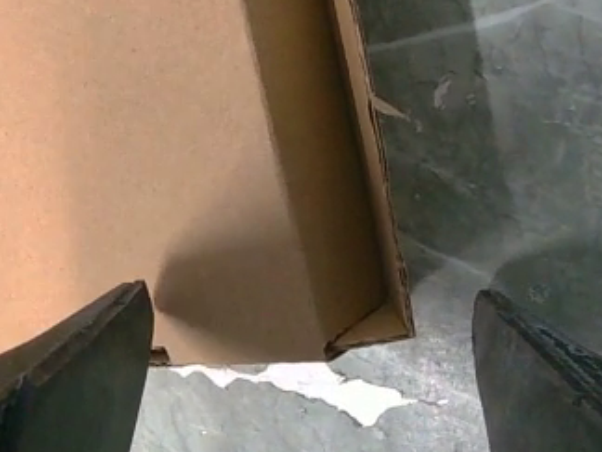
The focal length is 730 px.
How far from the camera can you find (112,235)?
0.525 feet

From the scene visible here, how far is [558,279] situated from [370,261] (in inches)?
1.47

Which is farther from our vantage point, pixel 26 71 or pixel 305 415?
pixel 305 415

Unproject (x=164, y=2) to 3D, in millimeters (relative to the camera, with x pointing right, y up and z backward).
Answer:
(-26, 42, -138)

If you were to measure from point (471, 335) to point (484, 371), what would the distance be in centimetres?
2.2

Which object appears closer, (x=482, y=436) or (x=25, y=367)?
(x=25, y=367)

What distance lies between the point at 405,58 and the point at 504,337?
62 millimetres

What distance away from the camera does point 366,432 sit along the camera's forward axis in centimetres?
17.6

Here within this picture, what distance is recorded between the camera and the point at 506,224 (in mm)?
146

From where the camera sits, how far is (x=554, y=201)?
140 mm

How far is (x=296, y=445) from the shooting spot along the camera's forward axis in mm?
188

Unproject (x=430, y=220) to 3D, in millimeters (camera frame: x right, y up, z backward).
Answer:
(28, 1, -155)

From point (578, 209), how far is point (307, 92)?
5.6cm

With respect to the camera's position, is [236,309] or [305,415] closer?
[236,309]

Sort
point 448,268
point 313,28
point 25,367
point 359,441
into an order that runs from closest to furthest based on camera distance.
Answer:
point 25,367 < point 313,28 < point 448,268 < point 359,441

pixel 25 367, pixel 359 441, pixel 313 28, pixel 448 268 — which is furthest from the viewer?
pixel 359 441

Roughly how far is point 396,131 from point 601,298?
53mm

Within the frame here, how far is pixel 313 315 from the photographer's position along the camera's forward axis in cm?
13.5

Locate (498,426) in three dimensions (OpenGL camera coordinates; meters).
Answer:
(0.034, -0.034, -0.123)

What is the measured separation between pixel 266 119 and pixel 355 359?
2.68 inches

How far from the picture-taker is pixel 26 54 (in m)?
0.161

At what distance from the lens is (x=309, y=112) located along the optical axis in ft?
0.450

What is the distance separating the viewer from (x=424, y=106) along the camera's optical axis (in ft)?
0.491
